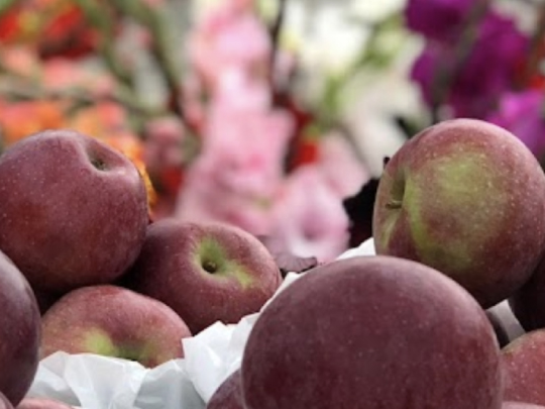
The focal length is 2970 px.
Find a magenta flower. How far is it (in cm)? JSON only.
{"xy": [450, 19], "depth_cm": 251.2}
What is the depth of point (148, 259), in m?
1.804
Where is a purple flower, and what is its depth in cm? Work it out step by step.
Position in the image: (473, 68)
Opposite edges: (423, 93), (526, 39)
Size in the image = √((526 − 423)² + (93 − 39)²) = 116 px
True size ≈ 9.9 cm
Distance from the camera = focal length × true size / size in the image = 2970 × 9.9 / 116 = 253.5 cm
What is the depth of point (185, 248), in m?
1.800
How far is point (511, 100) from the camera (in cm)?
248.8
